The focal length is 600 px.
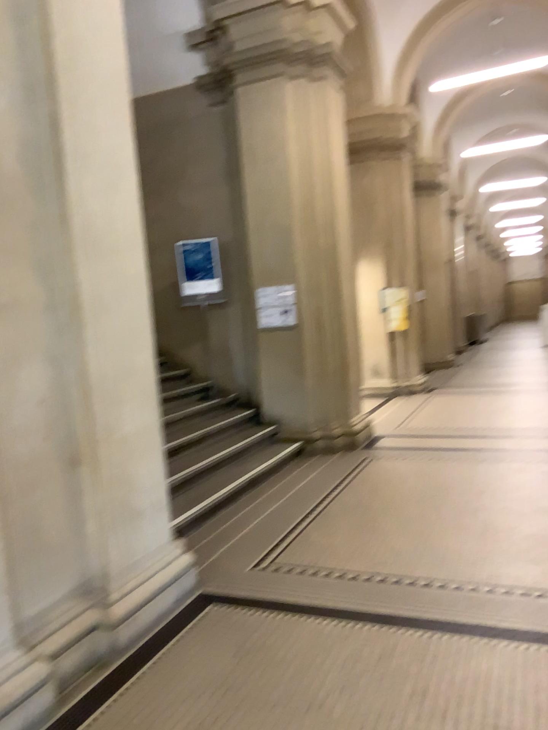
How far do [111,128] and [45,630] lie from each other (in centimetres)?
234

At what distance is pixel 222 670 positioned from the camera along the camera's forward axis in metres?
2.58

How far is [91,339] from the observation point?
2811mm

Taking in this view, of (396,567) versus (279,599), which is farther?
(396,567)

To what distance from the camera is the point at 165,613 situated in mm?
3072

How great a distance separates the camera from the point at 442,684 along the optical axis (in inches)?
93.4

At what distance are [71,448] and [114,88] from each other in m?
1.78

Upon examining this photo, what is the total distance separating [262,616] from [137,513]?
32.3 inches

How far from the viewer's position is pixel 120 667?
2682mm

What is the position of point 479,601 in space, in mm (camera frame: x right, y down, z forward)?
(1011, 1182, 2990)

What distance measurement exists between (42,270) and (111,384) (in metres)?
0.63

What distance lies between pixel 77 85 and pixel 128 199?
1.85 ft

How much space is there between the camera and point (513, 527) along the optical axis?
3893mm

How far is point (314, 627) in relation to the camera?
289 centimetres

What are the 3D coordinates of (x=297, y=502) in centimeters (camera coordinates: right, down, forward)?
(17, 109, 475)

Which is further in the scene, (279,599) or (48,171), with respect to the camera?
(279,599)

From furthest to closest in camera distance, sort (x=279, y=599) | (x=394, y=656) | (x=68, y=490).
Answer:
(x=279, y=599)
(x=68, y=490)
(x=394, y=656)

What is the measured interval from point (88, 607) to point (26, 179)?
193cm

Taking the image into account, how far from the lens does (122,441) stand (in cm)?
301

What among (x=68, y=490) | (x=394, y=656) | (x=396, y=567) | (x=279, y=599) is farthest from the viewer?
(x=396, y=567)

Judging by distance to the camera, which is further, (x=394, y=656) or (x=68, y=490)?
(x=68, y=490)

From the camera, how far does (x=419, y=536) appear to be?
12.8 ft

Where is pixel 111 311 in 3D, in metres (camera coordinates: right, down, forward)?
(-0.80, -0.26, 2.97)
